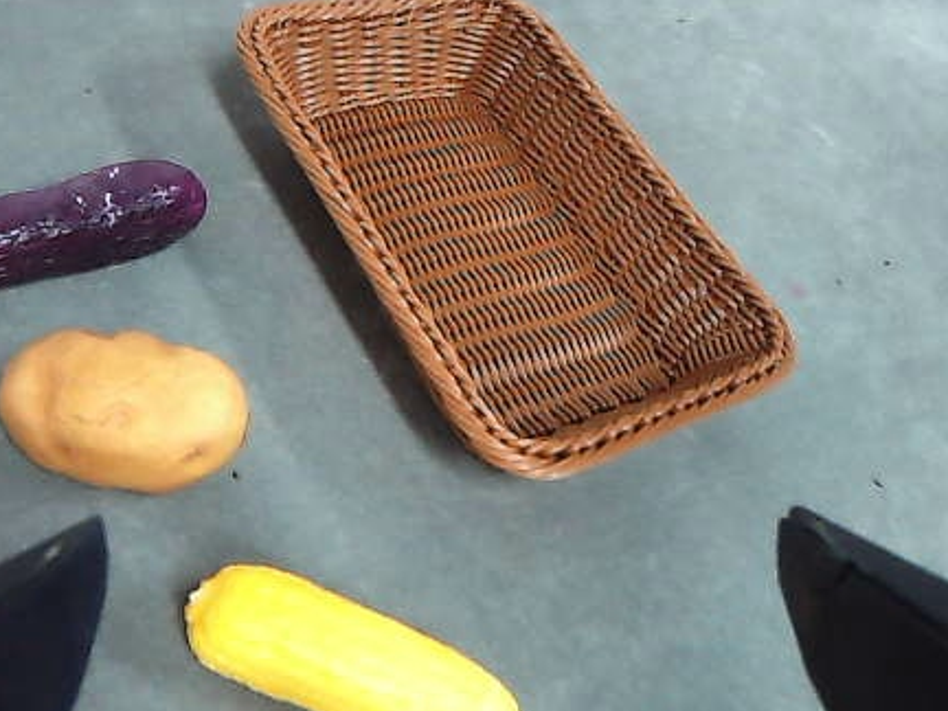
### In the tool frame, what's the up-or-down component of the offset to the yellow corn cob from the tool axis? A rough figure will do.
164 mm down

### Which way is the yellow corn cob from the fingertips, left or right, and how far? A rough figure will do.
34 mm to the left

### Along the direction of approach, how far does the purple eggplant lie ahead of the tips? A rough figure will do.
310 mm

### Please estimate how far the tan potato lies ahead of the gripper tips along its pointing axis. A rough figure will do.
227 mm

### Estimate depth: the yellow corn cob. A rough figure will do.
365 mm

